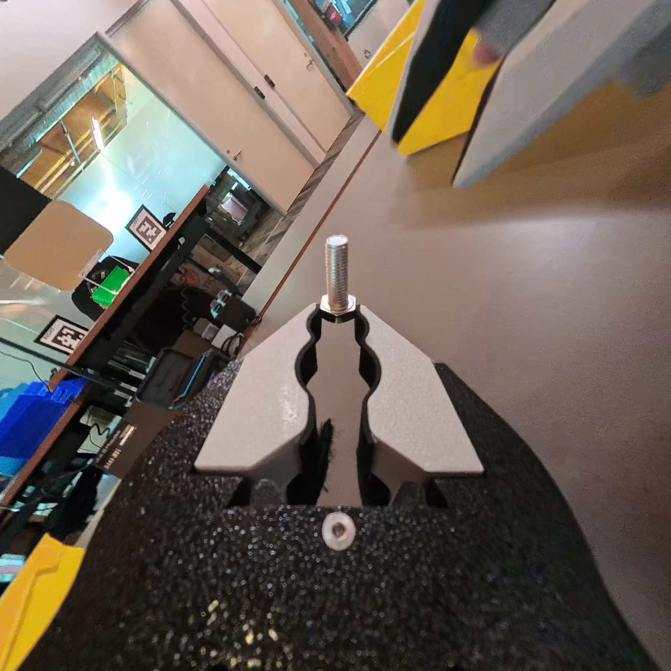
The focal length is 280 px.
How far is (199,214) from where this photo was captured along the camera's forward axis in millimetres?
1578

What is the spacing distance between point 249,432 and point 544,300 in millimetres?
158

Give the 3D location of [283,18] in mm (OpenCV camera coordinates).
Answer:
(-696, -4247, 3774)

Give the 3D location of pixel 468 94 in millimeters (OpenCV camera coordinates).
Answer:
(123, -223, 261)

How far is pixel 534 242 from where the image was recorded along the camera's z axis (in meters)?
0.17

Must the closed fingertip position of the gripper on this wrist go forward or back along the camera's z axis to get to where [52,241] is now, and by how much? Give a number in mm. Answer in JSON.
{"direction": "forward", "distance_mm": 1033}

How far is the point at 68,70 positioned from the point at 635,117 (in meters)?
4.49

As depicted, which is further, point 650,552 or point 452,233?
point 452,233

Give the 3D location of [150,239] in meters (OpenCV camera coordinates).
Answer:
(-1.439, -0.747, 2.193)

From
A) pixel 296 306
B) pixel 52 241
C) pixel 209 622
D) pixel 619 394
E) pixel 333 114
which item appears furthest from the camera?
pixel 333 114

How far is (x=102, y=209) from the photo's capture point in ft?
9.78

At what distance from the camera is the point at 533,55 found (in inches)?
2.54

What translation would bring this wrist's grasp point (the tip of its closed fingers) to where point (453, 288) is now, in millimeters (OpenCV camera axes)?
(82, -18, 44)

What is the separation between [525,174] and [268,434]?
252 millimetres

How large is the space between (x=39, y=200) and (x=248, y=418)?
1.67 metres

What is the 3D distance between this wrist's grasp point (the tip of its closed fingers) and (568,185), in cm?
16.7

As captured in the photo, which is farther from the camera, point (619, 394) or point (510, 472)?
point (619, 394)

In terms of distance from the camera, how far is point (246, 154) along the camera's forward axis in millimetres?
3722

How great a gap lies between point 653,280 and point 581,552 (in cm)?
13.1

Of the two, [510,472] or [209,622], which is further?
[510,472]

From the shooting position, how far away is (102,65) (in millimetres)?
2929

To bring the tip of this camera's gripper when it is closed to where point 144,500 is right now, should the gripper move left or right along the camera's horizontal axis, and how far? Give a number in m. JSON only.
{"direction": "left", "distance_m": 0.039}

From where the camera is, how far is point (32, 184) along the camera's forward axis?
2947 mm

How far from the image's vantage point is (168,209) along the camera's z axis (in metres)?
3.29

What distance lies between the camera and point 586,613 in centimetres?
4.4

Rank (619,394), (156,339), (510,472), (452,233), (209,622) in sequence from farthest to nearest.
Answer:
(156,339)
(452,233)
(619,394)
(510,472)
(209,622)

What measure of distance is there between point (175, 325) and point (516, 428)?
1785mm
